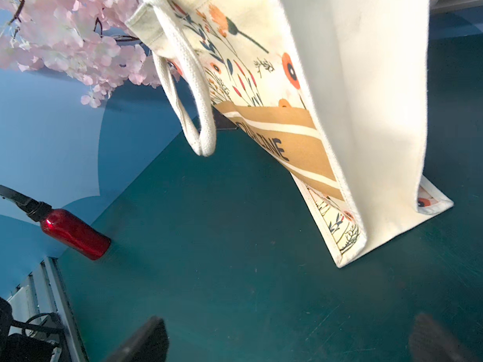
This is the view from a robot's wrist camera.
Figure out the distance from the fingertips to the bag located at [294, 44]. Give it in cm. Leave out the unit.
15.6
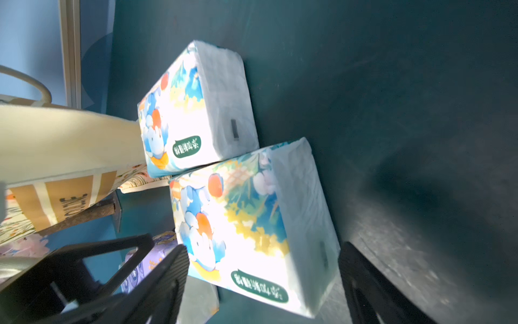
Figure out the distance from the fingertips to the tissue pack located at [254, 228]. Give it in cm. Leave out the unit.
1.5
